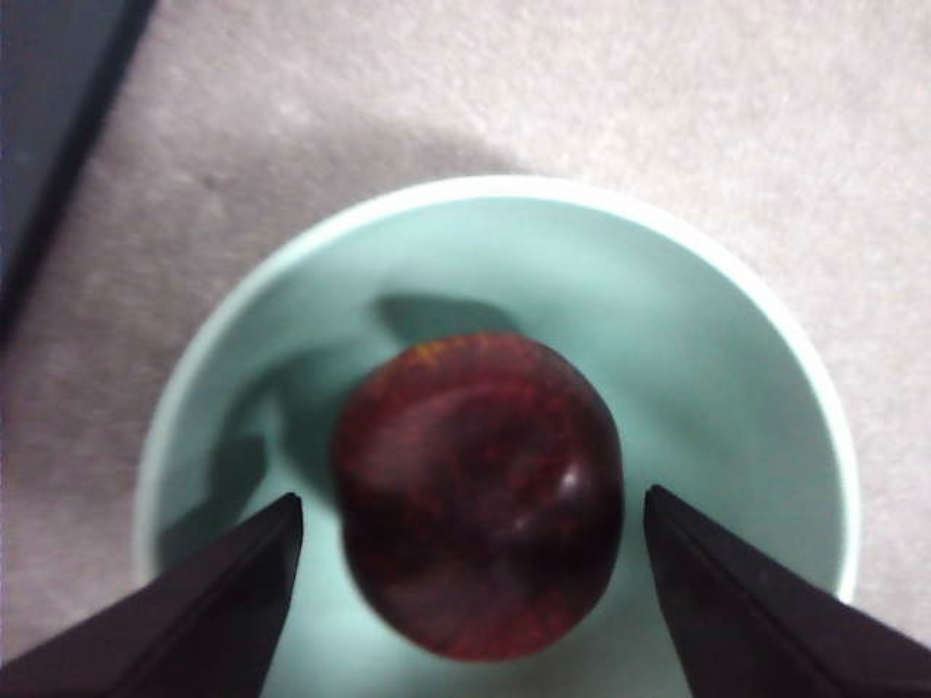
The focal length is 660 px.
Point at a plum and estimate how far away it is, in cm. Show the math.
Position in the image: (479, 496)
Endpoints: (455, 335), (508, 659)
Span in pixels = √((508 − 455)² + (659 − 335)²) = 328 px
True span ≈ 5.6 cm
Depth = focal length × true span ÷ span in pixels = 660 × 5.6 ÷ 328 = 11.3 cm
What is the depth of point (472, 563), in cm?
10.6
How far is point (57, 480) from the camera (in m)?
0.16
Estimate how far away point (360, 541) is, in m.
0.11
